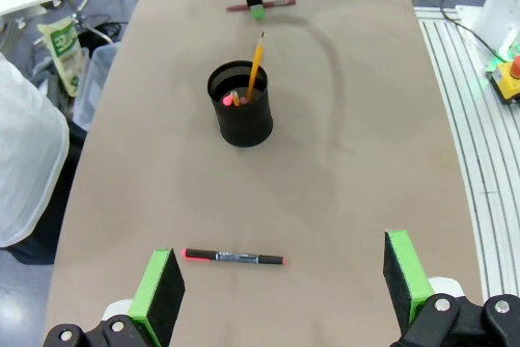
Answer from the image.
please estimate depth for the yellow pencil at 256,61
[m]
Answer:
0.487 m
